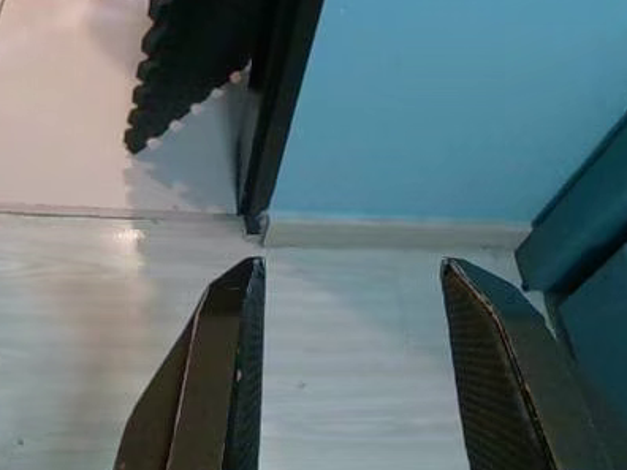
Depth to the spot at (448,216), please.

I'd estimate 98.7 centimetres.

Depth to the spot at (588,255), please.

I'd estimate 93.9 centimetres.

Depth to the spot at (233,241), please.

I'd estimate 96.8 centimetres.

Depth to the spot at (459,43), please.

I'd estimate 69.0 centimetres.

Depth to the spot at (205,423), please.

I'd estimate 7.4 centimetres.

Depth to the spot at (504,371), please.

I'd estimate 8.2 centimetres.

